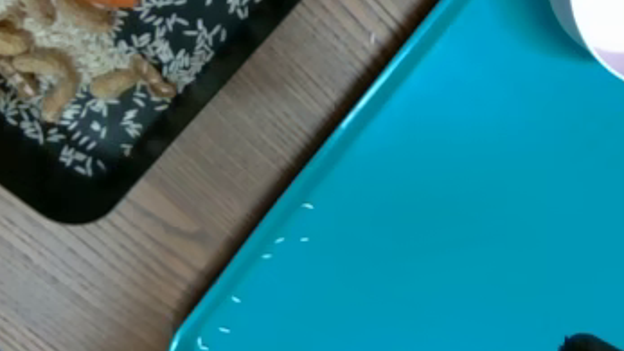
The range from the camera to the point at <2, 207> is 31.4cm.
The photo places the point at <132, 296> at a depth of 34.3cm.
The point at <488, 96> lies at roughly 32.2cm from the camera.
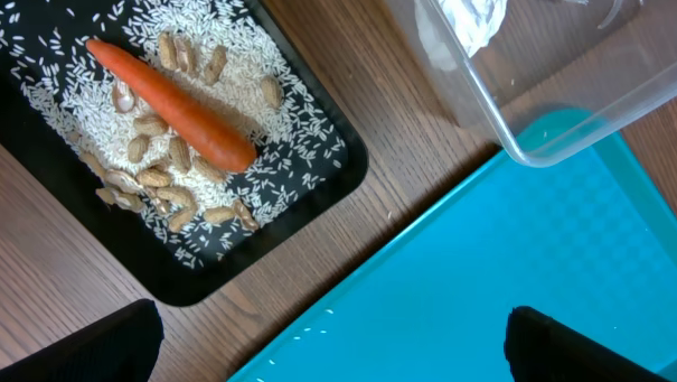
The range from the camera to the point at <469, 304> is 32.1cm.
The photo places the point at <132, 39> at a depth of 25.0cm.
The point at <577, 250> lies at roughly 31.5cm from the camera.
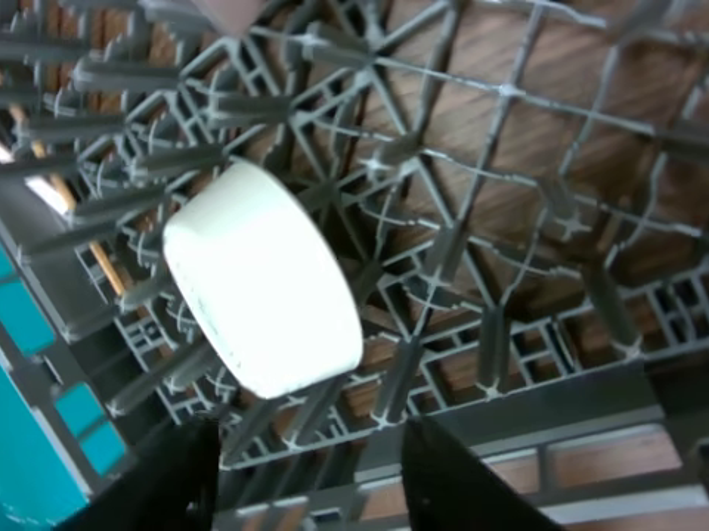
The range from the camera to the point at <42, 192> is 32.9cm.
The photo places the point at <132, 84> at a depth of 24.7cm.
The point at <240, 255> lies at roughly 20.7cm from the camera.
